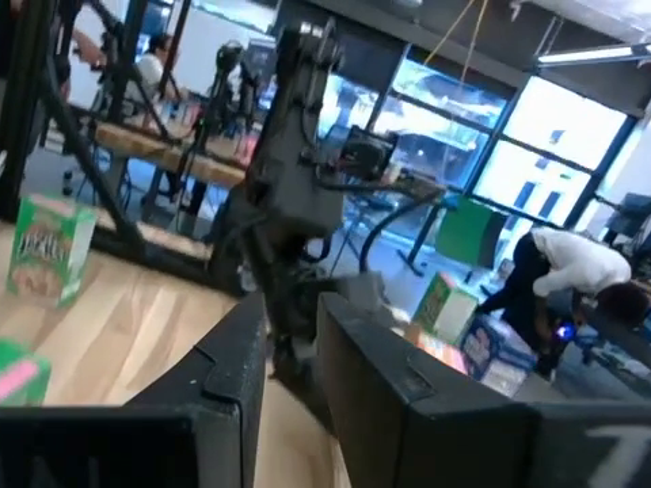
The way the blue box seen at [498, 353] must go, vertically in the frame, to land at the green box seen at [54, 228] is up.
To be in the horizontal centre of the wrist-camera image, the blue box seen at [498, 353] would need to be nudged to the left.
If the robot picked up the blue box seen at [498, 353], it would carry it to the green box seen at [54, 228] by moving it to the left in the frame.
